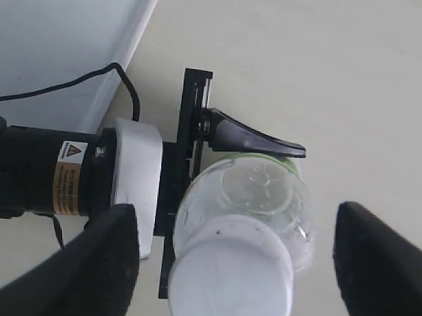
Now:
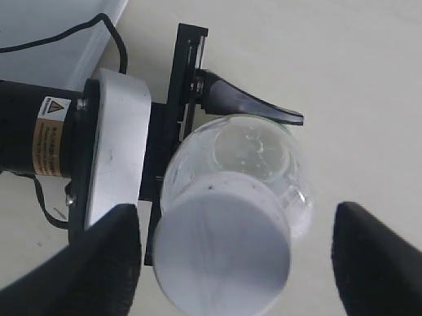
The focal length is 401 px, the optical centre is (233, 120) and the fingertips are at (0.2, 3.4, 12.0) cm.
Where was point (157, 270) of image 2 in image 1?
[172, 307]
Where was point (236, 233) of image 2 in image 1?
[241, 274]
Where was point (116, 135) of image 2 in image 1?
[132, 178]
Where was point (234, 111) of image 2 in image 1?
[239, 147]
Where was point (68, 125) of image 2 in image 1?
[86, 168]
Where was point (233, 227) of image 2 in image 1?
[238, 269]
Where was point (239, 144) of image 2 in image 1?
[244, 185]
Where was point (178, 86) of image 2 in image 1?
[187, 126]
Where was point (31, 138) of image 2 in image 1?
[51, 180]
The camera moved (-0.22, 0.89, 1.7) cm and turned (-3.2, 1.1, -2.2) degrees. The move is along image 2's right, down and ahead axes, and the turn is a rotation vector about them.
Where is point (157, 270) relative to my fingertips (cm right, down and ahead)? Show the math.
In image 1: (172, 307)
Lens distortion: small
Without the rotation = (172, 307) rotated by (3.2, -1.1, 2.2) degrees = (159, 278)
Disparity in y = 278 - 270 = 8 px, too small to triangulate
Depth ≈ 11.1 cm
Right of the camera = (x - centre x) × depth / focal length = (157 - 233) × 11.1 / 401 = -2.1 cm
Down from the camera = (y - centre y) × depth / focal length = (270 - 120) × 11.1 / 401 = 4.2 cm
Offset = (right, down, depth) - fingertips = (-2.1, 4.2, 11.1) - (0.2, 3.4, 12.0) = (-2.3, 0.8, -0.9) cm
Between the fingers? maybe
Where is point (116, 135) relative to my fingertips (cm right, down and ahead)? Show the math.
In image 1: (132, 178)
Lens distortion: small
Without the rotation = (132, 178) rotated by (3.2, -1.1, 2.2) degrees = (123, 151)
Disparity in y = 151 - 135 = 16 px
Pixels from centre = 151 - 120 = 31 px
Depth = (focal length × move down - pixels from centre × move ahead) / disparity = (401 × 0.89 - 31 × 1.7) / 16 = (356.89 - 52.7) / 16 = 304.19 / 16 = 19.0 cm
Right of the camera = (x - centre x) × depth / focal length = (116 - 233) × 19.0 / 401 = -5.5 cm
Down from the camera = (y - centre y) × depth / focal length = (135 - 120) × 19.0 / 401 = 0.7 cm
Offset = (right, down, depth) - fingertips = (-5.5, 0.7, 19.0) - (0.2, 3.4, 12.0) = (-5.7, -2.7, 7.0) cm
Between the fingers? no
